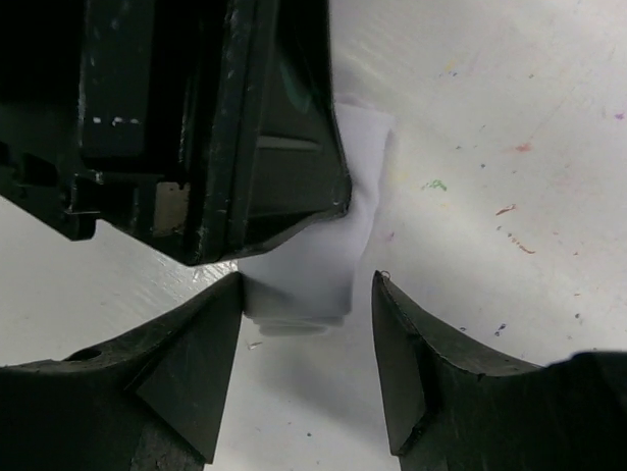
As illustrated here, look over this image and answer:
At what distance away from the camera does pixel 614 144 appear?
0.17 m

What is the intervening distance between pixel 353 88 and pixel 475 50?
54 mm

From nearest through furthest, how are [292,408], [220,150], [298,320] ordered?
[220,150] → [298,320] → [292,408]

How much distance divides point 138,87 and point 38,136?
0.02m

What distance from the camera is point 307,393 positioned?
0.18 metres

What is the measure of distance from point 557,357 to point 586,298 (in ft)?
0.09

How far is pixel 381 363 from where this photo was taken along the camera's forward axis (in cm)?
12.2

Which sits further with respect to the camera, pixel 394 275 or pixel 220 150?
pixel 394 275

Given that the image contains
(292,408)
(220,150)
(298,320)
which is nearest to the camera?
(220,150)

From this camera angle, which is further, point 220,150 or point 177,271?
point 177,271

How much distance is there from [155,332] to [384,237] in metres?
0.11

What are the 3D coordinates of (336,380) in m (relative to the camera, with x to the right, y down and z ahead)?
(0.010, 0.065, 0.179)

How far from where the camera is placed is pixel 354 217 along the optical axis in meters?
0.17

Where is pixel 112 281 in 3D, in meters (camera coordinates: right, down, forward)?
(-0.093, 0.021, 0.185)

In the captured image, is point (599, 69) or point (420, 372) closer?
point (420, 372)

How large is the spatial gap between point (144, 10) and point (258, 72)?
0.063ft

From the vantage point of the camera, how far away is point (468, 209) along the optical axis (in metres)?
0.17

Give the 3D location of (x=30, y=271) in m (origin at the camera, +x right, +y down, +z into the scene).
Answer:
(-0.133, 0.017, 0.188)

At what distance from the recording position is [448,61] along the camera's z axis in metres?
0.17

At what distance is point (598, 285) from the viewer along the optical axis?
169mm

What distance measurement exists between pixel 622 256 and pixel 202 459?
0.18 m

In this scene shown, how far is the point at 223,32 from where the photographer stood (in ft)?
0.21

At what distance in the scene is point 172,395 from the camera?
81 millimetres
